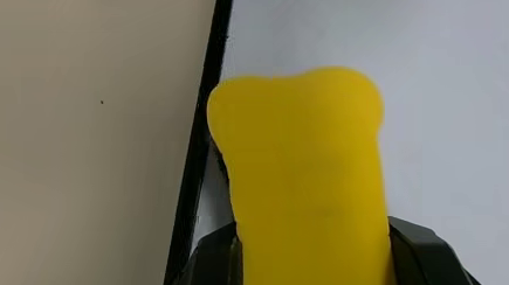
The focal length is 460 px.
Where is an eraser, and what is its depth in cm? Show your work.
Location: (302, 186)
Opposite edges: (242, 243), (388, 222)
Apparent size = sqrt((388 - 242)**2 + (243 - 222)**2) = 148 px
Actual size ~ 2.8 cm
Distance = focal length * actual size / apparent size = 460 * 2.8 / 148 = 8.7 cm
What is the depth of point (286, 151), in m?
0.09
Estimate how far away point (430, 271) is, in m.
0.07
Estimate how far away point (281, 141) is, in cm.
9.1
